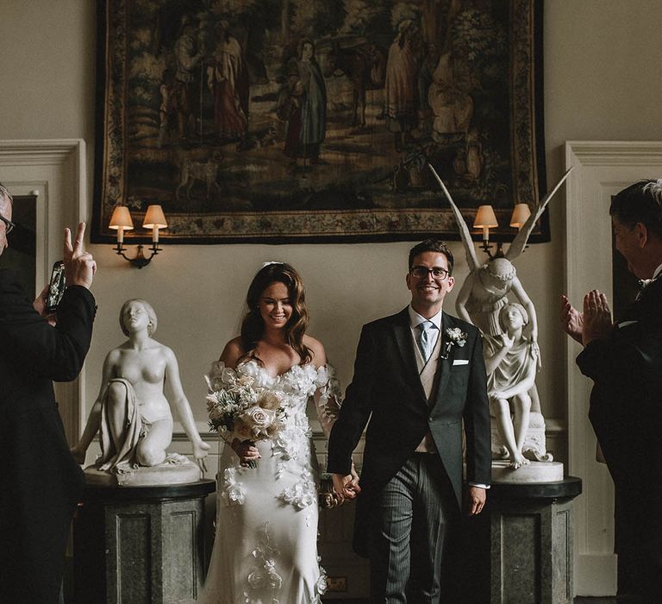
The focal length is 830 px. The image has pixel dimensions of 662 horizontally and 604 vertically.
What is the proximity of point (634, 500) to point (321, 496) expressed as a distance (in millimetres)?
2437

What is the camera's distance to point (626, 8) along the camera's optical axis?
623cm

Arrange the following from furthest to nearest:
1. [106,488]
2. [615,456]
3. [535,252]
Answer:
[535,252]
[106,488]
[615,456]

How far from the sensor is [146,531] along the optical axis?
499cm

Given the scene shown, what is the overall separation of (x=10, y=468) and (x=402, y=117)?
423 cm

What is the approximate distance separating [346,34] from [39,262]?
9.41 feet

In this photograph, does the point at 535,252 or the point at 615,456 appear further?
the point at 535,252

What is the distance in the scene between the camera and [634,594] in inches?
103

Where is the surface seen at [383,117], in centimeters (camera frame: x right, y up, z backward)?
(39, 137, -616)

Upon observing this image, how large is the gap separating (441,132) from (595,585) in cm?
346

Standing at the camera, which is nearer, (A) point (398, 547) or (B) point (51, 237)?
(A) point (398, 547)

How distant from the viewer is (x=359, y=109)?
20.3 feet

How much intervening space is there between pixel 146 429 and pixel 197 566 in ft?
3.00

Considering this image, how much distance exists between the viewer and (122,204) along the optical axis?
614cm

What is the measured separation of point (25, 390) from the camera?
2.81 meters

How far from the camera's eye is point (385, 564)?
411 cm

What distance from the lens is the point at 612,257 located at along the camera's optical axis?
6129 mm

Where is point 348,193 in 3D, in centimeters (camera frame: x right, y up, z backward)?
(13, 80, -612)

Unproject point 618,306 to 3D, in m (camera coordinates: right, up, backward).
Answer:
(2.14, -0.04, -6.14)

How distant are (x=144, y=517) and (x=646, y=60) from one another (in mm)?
4840

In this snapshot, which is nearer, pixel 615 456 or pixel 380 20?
pixel 615 456

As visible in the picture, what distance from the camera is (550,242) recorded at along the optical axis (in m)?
6.14

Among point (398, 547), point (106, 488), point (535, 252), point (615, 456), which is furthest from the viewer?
point (535, 252)
